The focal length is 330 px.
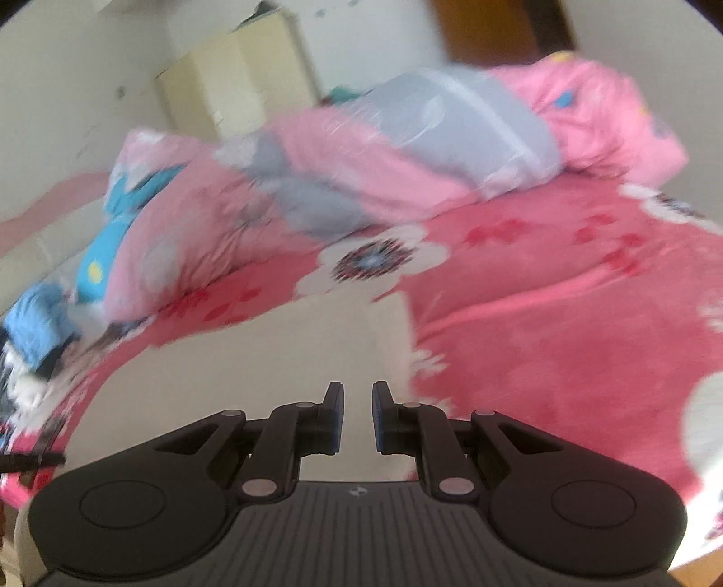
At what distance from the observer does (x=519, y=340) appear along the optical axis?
27.7cm

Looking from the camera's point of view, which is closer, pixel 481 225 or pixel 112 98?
pixel 481 225

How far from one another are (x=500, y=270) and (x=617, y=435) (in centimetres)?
26.6

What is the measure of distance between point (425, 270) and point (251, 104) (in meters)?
2.033

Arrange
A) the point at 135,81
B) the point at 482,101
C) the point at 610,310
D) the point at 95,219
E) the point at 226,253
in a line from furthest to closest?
the point at 135,81, the point at 95,219, the point at 226,253, the point at 482,101, the point at 610,310

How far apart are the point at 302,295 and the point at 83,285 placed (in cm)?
67.8

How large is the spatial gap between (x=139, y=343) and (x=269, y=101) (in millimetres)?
1905

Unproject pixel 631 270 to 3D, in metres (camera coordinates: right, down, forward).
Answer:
(0.319, -0.048, 0.299)

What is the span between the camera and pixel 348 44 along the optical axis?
1.858 meters

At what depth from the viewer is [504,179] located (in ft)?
1.711

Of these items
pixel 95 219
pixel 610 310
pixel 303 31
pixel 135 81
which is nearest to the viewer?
pixel 610 310

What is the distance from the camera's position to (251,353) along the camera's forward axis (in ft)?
1.151

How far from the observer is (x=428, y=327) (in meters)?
0.333

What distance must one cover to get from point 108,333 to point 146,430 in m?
0.529

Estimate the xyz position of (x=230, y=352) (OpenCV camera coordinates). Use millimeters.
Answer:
(-147, 47, 371)

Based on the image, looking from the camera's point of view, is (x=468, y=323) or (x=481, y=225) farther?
(x=481, y=225)

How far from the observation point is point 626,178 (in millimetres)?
467

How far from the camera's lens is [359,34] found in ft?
5.942

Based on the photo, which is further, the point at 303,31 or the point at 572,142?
the point at 303,31

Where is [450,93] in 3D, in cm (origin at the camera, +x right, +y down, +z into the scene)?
(15.2, -36.1, 46.3)

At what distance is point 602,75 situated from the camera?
0.398 m

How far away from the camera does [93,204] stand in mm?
1187

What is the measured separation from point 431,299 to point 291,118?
49.2 centimetres
